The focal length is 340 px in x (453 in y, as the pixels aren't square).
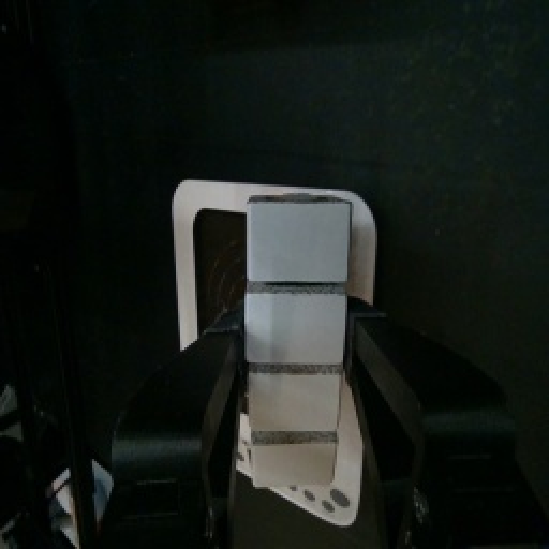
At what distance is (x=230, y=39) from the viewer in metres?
0.207

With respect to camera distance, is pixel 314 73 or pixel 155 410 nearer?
pixel 155 410

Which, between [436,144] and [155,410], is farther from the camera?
[436,144]

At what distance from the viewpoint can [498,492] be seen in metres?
0.069

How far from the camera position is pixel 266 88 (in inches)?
7.79

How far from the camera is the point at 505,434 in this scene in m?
0.071

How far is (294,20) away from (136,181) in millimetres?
163

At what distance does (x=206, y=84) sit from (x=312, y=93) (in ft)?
0.257

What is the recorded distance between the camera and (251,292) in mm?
123

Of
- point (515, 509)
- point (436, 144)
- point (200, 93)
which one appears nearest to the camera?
point (515, 509)

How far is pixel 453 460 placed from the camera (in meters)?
0.072

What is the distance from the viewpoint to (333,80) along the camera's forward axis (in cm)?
17.6

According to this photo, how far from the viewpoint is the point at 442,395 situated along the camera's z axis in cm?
7.7

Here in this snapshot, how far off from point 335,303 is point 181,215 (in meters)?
0.155

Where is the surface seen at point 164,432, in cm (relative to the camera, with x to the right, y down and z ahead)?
(-2.4, 2.6, 7.4)

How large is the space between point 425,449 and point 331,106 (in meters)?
0.143

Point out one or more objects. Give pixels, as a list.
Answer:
- white cube-shaped sushi roll [297, 322]
- flat white rounded stove [209, 241]

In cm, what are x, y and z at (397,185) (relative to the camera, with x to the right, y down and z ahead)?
(6.2, -3.4, 16.7)
